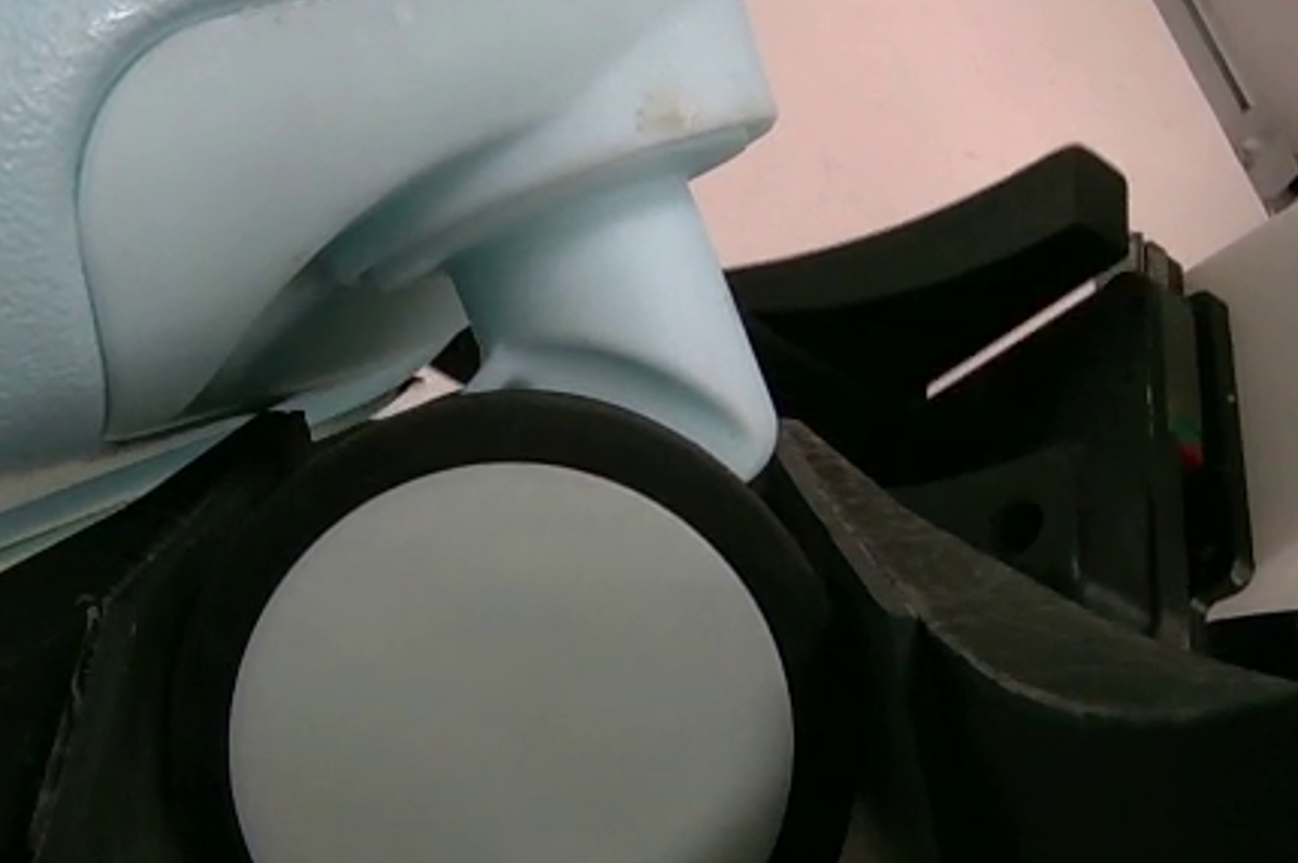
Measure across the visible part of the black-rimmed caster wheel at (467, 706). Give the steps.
Actual span ≈ 5.4 cm
Edges: (173, 706), (837, 706)
Apparent span = 837 - 173 = 664 px
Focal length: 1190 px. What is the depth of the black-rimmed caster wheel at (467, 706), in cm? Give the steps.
Depth = focal length * actual span / apparent span = 1190 * 5.4 / 664 = 9.7 cm
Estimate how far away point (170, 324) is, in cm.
9.4
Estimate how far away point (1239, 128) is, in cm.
55.0
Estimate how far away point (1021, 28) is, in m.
0.477
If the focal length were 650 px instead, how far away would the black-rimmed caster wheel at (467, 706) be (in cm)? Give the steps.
Depth = focal length * actual span / apparent span = 650 * 5.4 / 664 = 5.3 cm
